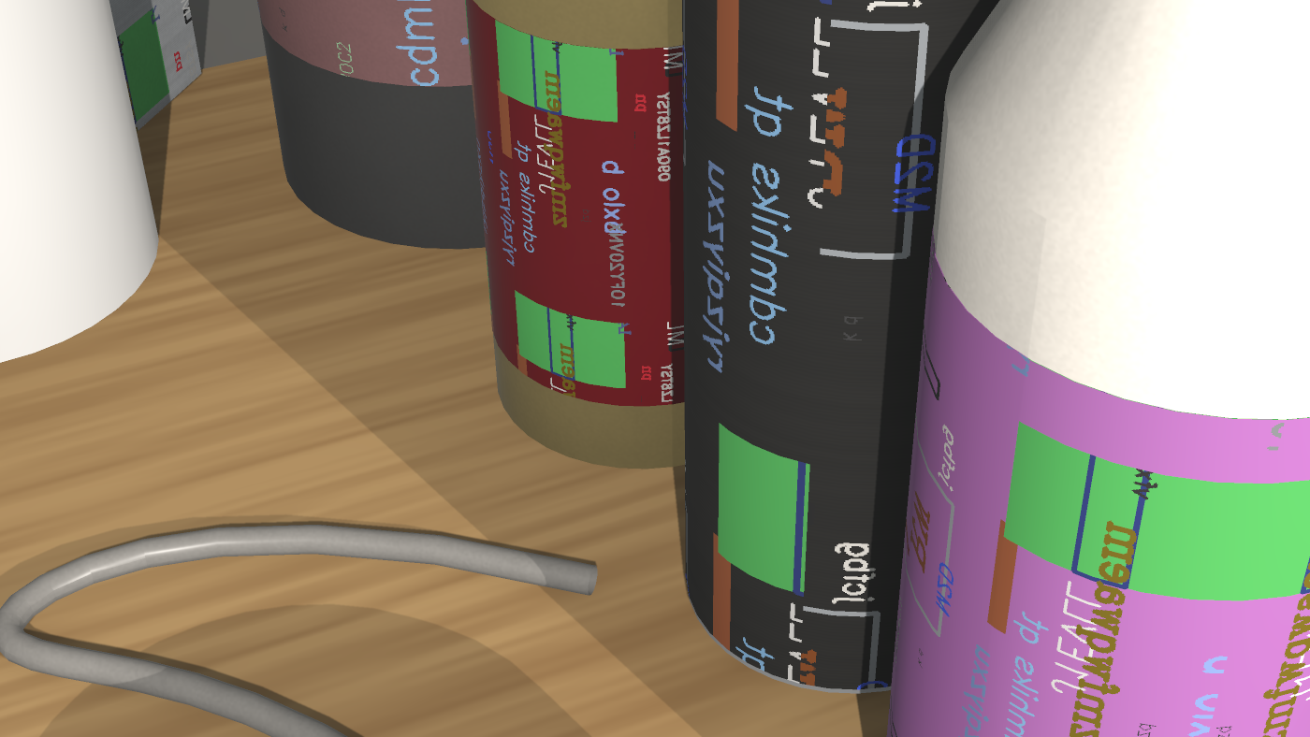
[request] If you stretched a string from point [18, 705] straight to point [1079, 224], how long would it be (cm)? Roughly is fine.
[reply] 20 cm
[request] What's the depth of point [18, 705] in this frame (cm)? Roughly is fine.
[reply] 31 cm
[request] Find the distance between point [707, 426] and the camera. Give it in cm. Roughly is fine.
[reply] 29 cm
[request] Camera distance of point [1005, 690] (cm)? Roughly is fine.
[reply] 23 cm
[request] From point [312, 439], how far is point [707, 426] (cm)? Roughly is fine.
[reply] 10 cm
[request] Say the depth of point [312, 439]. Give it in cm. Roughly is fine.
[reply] 36 cm
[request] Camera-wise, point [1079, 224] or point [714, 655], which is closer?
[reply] point [1079, 224]
